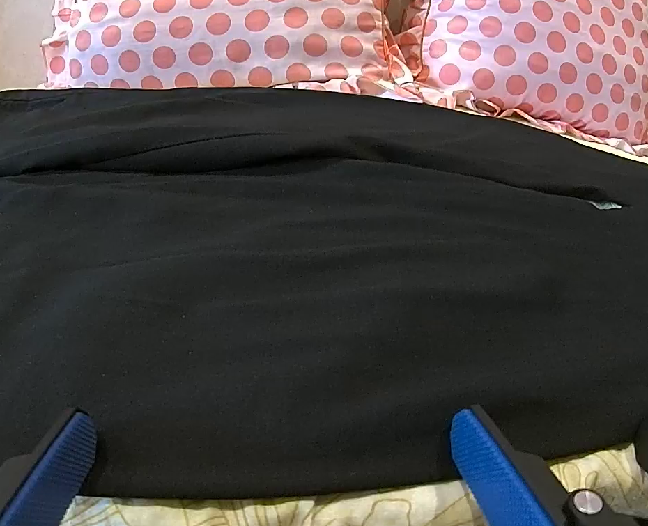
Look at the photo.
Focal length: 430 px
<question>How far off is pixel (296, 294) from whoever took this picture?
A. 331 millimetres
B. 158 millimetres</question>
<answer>B.</answer>
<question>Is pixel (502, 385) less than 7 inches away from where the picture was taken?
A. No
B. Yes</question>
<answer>B.</answer>
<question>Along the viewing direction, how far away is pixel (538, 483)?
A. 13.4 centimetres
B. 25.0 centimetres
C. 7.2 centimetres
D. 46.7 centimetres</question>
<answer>C.</answer>
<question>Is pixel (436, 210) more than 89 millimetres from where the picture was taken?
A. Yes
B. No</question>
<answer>A.</answer>
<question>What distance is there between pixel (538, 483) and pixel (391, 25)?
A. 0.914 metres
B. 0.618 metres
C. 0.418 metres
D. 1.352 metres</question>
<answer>B.</answer>
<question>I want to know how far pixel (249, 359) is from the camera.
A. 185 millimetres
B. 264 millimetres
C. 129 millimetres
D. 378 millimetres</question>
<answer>C.</answer>
